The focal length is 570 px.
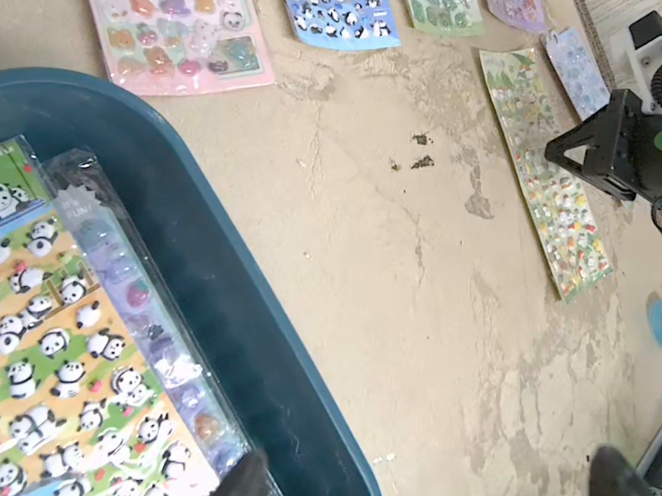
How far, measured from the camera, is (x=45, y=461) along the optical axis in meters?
0.251

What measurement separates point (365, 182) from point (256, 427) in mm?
155

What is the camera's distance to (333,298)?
1.136 feet

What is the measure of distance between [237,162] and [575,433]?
32.9 cm

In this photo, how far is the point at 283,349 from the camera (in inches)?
10.20

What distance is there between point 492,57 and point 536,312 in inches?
8.50

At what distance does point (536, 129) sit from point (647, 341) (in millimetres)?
233

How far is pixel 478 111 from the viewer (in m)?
0.464

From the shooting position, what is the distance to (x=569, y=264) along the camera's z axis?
0.490m

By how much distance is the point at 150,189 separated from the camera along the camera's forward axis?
264 mm

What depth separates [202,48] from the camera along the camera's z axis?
326 mm

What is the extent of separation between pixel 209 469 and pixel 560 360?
300 millimetres

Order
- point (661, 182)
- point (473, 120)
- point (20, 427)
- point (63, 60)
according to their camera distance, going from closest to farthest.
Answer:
point (20, 427) → point (63, 60) → point (661, 182) → point (473, 120)

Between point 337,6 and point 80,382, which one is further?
point 337,6

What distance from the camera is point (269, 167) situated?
1.109 ft

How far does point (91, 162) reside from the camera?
0.876 ft

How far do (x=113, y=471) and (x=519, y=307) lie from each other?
0.296 meters

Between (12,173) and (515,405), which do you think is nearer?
(12,173)

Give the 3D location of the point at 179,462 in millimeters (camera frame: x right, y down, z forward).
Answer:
(-59, 81, 270)

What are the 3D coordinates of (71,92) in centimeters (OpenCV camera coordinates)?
(-9.5, -5.7, 23.0)

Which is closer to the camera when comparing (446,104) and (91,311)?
(91,311)

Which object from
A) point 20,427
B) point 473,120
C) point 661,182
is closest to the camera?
point 20,427

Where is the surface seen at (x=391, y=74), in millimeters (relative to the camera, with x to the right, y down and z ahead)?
(46, -122, 411)
